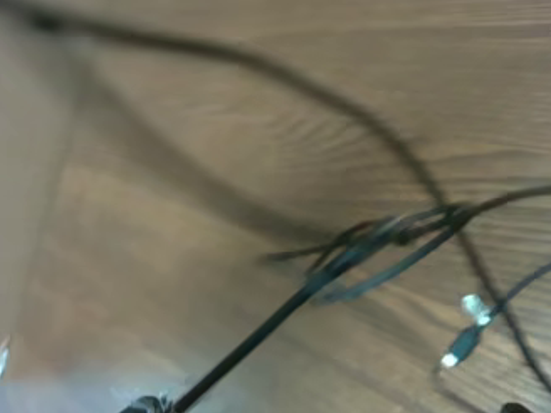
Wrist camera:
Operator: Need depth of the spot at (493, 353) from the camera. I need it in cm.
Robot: roughly 34.5 centimetres
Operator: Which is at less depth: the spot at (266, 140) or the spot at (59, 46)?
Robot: the spot at (266, 140)
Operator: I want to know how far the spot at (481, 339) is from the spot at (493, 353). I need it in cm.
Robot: roughly 1.2 centimetres
